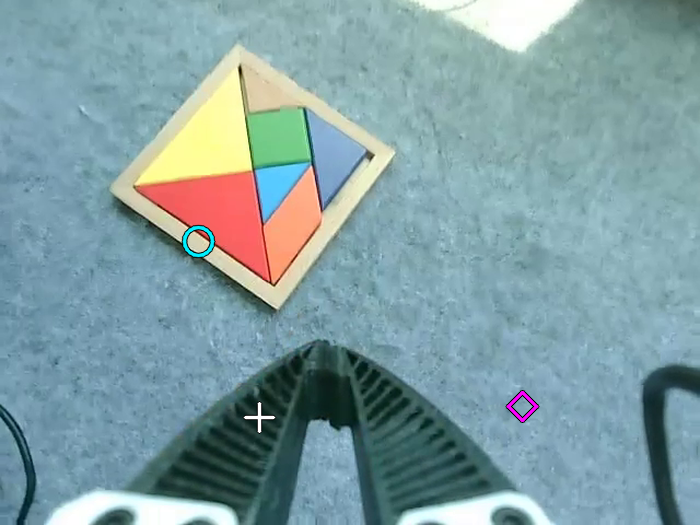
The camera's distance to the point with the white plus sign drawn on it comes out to 9.7 cm.
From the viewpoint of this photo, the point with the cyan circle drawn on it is 28.6 cm away.
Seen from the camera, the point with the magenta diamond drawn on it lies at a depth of 29.0 cm.
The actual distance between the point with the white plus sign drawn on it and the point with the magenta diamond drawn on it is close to 23.0 cm.
